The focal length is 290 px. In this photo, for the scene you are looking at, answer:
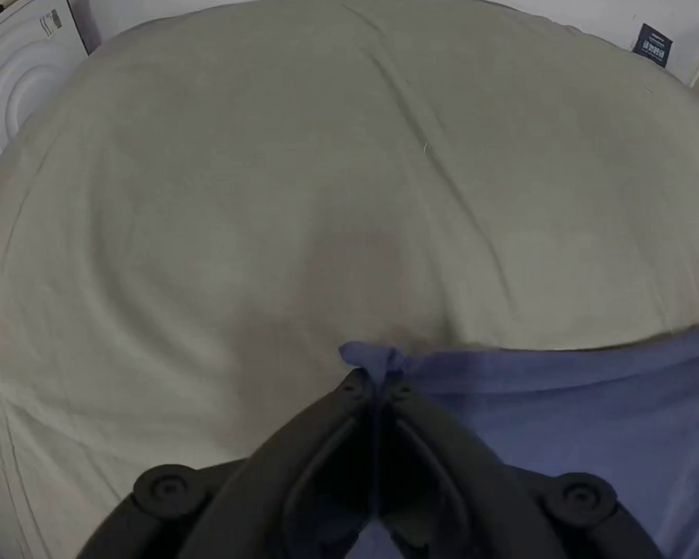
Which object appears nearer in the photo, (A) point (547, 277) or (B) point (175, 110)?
(A) point (547, 277)

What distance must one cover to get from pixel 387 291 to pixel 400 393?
2.30 inches

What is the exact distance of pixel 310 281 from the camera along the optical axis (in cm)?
14.4

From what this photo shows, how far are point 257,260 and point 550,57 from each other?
47.8 cm

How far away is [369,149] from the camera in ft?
0.593

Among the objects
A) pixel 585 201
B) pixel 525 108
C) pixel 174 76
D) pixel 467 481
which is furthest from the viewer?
pixel 174 76

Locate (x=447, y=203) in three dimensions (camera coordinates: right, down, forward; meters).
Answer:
(0.056, -0.044, 0.159)

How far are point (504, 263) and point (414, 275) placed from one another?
0.050m

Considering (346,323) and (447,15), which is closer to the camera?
(346,323)

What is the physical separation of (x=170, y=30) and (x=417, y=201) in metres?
0.708

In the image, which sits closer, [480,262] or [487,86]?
[480,262]

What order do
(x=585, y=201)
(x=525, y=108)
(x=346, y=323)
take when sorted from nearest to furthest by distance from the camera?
(x=346, y=323), (x=585, y=201), (x=525, y=108)

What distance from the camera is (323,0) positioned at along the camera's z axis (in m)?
0.413

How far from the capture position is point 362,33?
0.286m

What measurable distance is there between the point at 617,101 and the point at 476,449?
1.487 ft

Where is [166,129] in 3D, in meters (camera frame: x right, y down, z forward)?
(-0.169, -0.128, 0.210)

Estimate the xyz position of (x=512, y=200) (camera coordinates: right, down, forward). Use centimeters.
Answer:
(10.1, -4.8, 15.9)

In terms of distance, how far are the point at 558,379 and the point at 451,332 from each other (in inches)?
3.10

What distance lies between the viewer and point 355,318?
0.136 m

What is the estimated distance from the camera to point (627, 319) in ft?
0.402

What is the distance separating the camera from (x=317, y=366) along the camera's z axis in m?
0.128

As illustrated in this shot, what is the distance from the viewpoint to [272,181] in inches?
6.79

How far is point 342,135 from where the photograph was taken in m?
0.188
